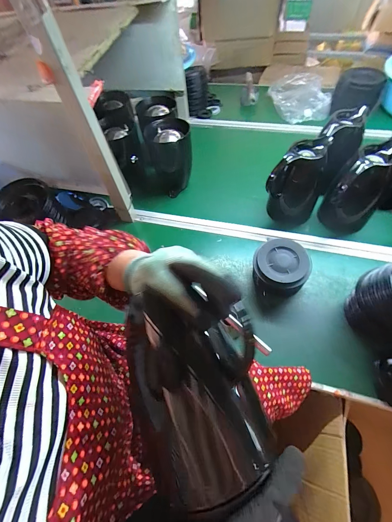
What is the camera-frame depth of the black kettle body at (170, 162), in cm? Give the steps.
Opposite edges: (156, 121), (176, 196)
True span parallel to the image plane ≈ 23.9 cm
Span in the image = √((176 - 156)² + (196 - 121)²) = 78 px
Focal length ≈ 240 px
Depth = focal length × true span / span in the image = 240 × 23.9 / 78 = 73.5 cm
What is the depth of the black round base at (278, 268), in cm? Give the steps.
Opposite edges: (282, 238), (282, 297)
True span parallel to the image plane ≈ 13.8 cm
Span in the image = 297 - 238 = 59 px
Depth = focal length × true span / span in the image = 240 × 13.8 / 59 = 56.1 cm
